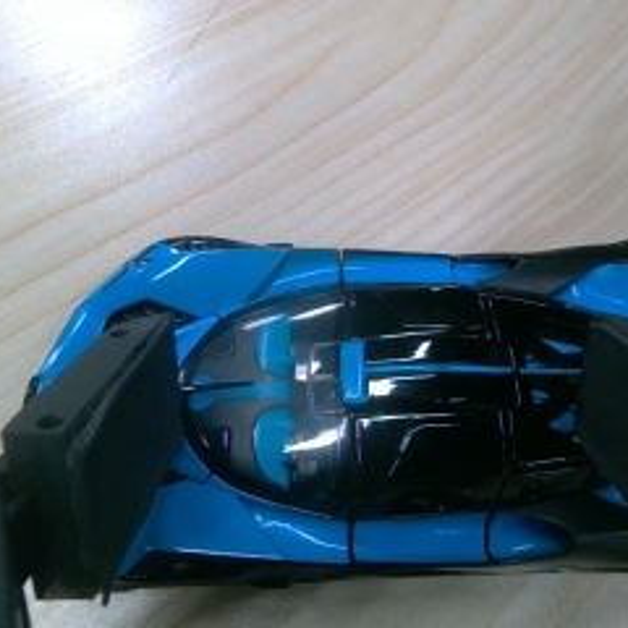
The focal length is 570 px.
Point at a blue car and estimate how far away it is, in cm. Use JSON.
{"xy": [380, 456], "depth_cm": 8.5}
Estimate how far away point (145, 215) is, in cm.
15.0
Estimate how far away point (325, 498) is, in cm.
8.6
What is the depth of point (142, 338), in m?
0.083
